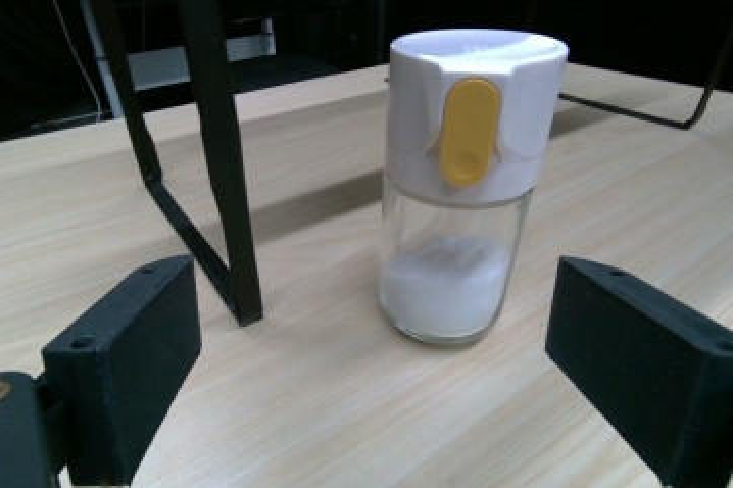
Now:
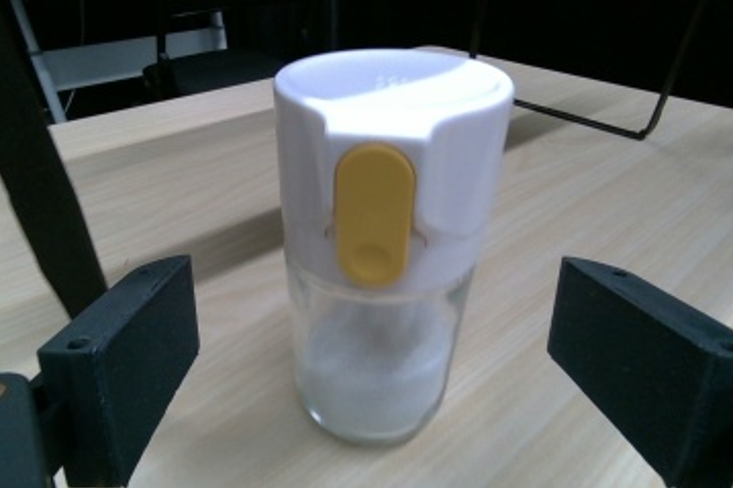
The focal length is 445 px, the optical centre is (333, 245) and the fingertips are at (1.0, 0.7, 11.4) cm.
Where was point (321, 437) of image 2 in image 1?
[401, 341]
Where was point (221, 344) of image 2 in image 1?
[310, 277]
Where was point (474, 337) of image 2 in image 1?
[524, 279]
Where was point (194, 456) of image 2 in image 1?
[297, 351]
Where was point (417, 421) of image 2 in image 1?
[481, 326]
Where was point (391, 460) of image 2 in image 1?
[457, 359]
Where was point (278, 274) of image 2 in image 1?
[355, 228]
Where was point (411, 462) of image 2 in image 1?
[474, 361]
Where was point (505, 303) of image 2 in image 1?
[551, 255]
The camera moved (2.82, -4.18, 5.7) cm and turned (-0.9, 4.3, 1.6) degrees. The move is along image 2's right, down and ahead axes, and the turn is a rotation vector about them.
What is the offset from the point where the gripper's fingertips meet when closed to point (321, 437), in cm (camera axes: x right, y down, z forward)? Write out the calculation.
Same point in image 1: (401, 341)
Lens distortion: small
Without the rotation = (401, 341) rotated by (0.9, -4.3, -1.6) degrees = (370, 331)
Shift in y = 331 - 437 = -106 px
Pixels from centre = 331 - 245 = 86 px
Depth = (focal length * move down - pixels from centre * move ahead) / shift = (445 * (-4.18) - 86 * 5.7) / (-106) = (-1860.1 - 490.2) / (-106) = -2350.3 / (-106) = 22.2 cm
Right of the camera = (x - centre x) * depth / focal length = (321 - 333) * 22.2 / 445 = -0.6 cm
Down from the camera = (y - centre y) * depth / focal length = (437 - 245) * 22.2 / 445 = 9.6 cm
From the fingertips = (right, down, depth) - fingertips = (-0.6, 9.6, 22.2) - (1.0, 0.7, 11.4) = (-1.6, 8.9, 10.8) cm
Between the fingers? no
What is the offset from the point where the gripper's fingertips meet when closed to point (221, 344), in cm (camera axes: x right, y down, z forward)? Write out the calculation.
Same point in image 1: (310, 277)
Lens distortion: small
Without the rotation = (310, 277) rotated by (0.9, -4.3, -1.6) degrees = (277, 271)
Shift in y = 271 - 344 = -73 px
Pixels from centre = 271 - 245 = 26 px
Depth = (focal length * move down - pixels from centre * move ahead) / shift = (445 * (-4.18) - 26 * 5.7) / (-73) = (-1860.1 - 148.2) / (-73) = -2008.3 / (-73) = 27.5 cm
Right of the camera = (x - centre x) * depth / focal length = (221 - 333) * 27.5 / 445 = -6.9 cm
Down from the camera = (y - centre y) * depth / focal length = (344 - 245) * 27.5 / 445 = 6.1 cm
From the fingertips = (right, down, depth) - fingertips = (-6.9, 6.1, 27.5) - (1.0, 0.7, 11.4) = (-7.9, 5.4, 16.1) cm
Between the fingers? no
